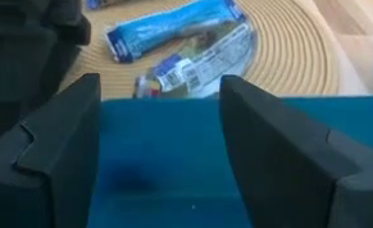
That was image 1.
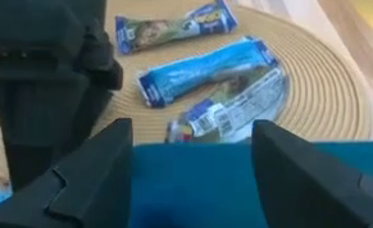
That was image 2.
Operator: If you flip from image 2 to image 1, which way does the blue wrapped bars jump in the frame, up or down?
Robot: Up
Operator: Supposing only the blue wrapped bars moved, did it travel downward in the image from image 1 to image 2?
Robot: Yes
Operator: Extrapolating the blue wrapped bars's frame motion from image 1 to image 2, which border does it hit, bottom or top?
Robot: Bottom
